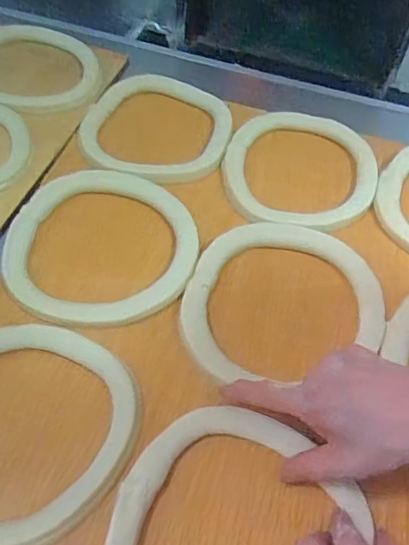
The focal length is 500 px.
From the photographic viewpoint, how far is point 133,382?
403 mm

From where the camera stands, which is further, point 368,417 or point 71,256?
point 71,256

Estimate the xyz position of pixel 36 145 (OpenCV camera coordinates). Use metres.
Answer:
(-0.189, -0.143, 0.565)

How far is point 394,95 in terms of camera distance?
212.3 cm

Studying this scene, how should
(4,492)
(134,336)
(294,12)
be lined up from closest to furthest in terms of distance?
(4,492) → (134,336) → (294,12)

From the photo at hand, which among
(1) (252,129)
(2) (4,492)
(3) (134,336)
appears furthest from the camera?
(1) (252,129)

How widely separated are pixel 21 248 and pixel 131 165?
148mm

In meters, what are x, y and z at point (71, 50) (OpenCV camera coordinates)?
(-0.180, -0.300, 0.685)

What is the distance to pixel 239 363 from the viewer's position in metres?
0.417

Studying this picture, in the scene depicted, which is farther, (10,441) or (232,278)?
(232,278)

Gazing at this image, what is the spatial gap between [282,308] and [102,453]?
0.649 ft

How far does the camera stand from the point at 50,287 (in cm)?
45.5

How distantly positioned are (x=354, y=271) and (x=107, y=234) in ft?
0.796

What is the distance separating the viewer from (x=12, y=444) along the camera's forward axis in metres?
0.377

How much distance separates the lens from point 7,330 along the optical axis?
41.6 centimetres

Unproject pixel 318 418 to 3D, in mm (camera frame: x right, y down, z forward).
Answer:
(75, 96, 329)

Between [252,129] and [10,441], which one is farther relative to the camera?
[252,129]

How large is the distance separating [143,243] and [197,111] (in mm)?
216

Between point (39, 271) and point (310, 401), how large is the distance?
0.274 meters

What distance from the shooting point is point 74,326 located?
0.432m

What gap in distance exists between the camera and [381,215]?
53.3 centimetres

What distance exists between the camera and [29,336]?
1.369 ft

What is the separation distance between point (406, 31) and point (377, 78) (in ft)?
0.630
